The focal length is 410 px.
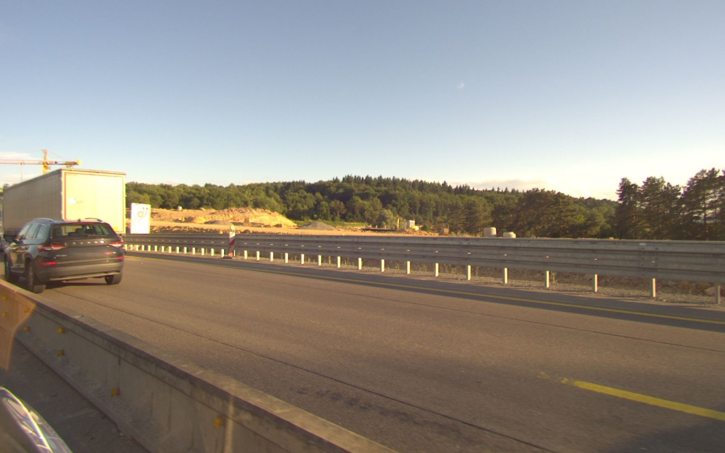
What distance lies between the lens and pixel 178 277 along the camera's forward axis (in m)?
11.6

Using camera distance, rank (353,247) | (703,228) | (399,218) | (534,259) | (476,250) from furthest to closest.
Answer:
(703,228), (399,218), (353,247), (476,250), (534,259)

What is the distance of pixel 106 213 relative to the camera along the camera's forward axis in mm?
17432

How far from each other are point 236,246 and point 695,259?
1599cm

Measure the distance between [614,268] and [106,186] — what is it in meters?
18.8

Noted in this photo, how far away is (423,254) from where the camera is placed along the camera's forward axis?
461 inches

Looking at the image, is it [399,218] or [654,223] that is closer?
[399,218]

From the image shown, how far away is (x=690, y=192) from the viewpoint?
7013 cm

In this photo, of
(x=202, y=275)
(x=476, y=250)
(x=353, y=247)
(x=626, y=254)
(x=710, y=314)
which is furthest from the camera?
(x=353, y=247)

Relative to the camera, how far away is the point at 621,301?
7493mm

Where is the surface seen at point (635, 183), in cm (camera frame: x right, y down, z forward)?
(5263, -816, 7937)

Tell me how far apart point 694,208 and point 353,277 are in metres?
79.6

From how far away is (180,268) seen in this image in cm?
1425

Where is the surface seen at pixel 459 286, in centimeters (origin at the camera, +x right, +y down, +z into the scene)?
(226, 136, 962)

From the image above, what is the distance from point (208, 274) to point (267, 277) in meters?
2.32

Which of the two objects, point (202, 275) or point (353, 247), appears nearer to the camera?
point (202, 275)

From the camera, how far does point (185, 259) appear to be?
61.5ft

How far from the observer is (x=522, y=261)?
9.88m

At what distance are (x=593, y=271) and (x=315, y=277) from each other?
268 inches

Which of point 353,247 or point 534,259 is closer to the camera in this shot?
point 534,259

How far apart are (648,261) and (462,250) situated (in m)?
4.05

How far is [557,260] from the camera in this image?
30.3ft

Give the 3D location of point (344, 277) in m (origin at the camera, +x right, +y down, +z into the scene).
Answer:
(-0.51, 1.39, 11.42)
